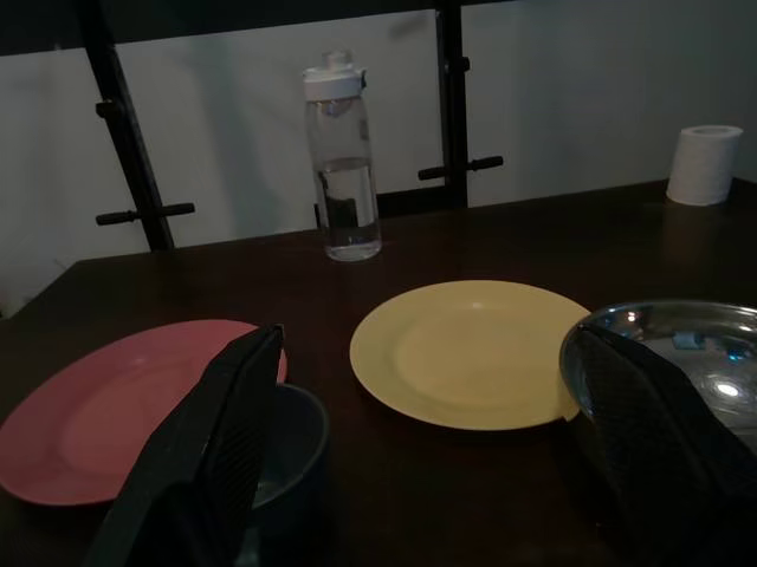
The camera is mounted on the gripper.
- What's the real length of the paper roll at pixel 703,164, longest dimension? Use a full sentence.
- The longest measurement of the paper roll at pixel 703,164 is around 10.7 centimeters.
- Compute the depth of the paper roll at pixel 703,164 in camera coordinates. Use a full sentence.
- The z-distance from the camera to the paper roll at pixel 703,164 is 62.7 centimeters.
